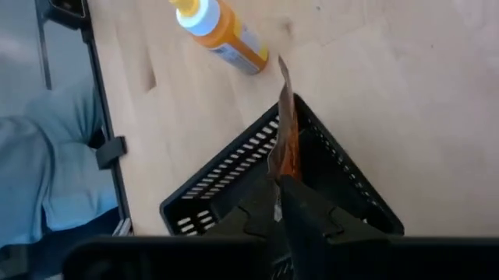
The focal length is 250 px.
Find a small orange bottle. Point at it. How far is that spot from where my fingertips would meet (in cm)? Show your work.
Where the fingertips would meet: at (275, 184), depth ≈ 10.9 cm
Small orange bottle: at (208, 19), depth ≈ 16.4 cm
Ahead = object depth - fingertip depth = 16.4 - 10.9 = 5.5 cm
Right of the fingertips ≈ -3.8 cm
Down from the fingertips ≈ -9.9 cm
Distance = √(ahead² + right² + down²) = √(5.5² + (-3.8)² + (-9.9)²) = 11.9 cm
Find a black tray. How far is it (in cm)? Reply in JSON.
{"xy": [198, 205], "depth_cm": 24.3}
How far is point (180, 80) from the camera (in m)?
0.29
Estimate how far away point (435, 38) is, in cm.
18.4
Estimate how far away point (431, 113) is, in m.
0.18
